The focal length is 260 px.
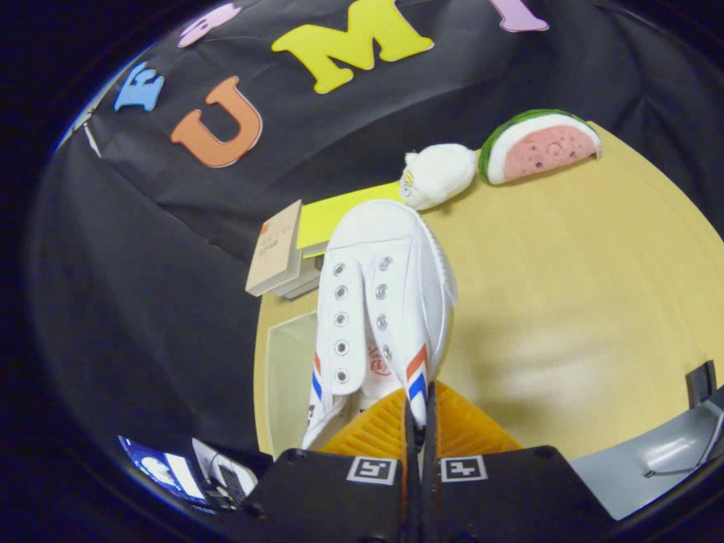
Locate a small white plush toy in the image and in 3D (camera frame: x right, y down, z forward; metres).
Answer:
(437, 174), at (0.146, -0.233, 0.498)

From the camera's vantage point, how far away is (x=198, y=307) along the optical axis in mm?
879

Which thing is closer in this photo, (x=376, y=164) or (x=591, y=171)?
(x=591, y=171)

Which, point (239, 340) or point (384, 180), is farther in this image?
point (239, 340)

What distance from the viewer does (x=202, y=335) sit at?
33.66 inches

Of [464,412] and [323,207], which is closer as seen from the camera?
[464,412]

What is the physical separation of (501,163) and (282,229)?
1.805 ft

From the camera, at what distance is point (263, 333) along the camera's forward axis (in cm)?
71.3

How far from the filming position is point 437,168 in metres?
0.50

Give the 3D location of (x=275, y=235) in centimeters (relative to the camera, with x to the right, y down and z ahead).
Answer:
(-23.3, -10.7, 67.3)

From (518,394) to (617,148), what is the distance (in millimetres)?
717

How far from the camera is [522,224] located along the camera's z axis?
432mm

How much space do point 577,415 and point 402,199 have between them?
59.6 cm

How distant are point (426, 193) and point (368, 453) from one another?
1.740 ft

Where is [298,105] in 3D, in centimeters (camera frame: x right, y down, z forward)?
(-22.0, -53.6, 59.6)

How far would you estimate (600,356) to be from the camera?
0.746ft

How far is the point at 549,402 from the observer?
244mm

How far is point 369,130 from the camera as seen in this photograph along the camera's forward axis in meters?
0.67
